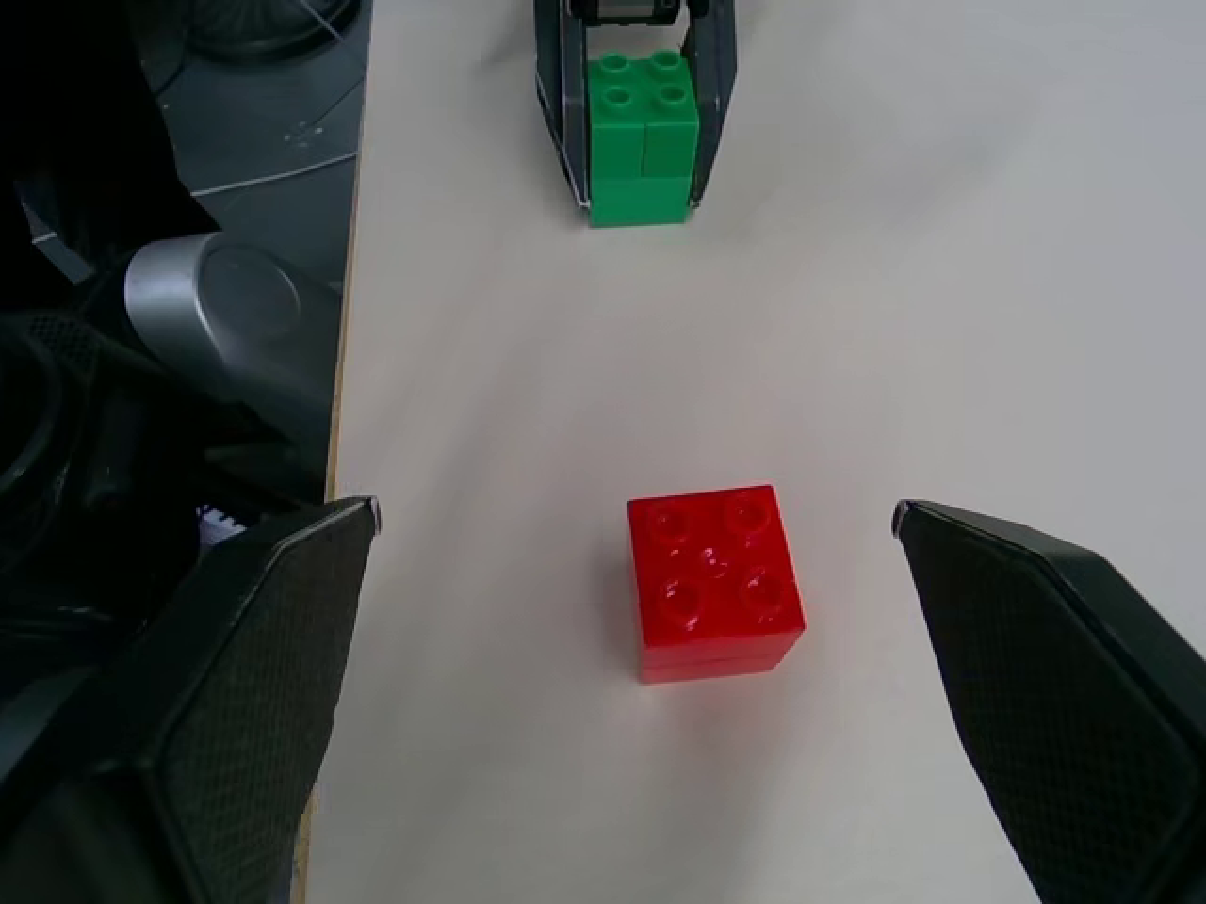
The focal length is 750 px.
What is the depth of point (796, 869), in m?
0.150
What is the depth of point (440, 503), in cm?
19.6
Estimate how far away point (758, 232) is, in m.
0.233
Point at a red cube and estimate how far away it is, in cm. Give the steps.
Position in the image: (715, 582)
Endpoints: (635, 592), (795, 575)
Span in the image = sqrt((795 - 635)^2 + (592 - 575)^2) = 161 px
Real span ≈ 3.1 cm
Distance = focal length * real span / span in the image = 750 * 3.1 / 161 = 14.4 cm
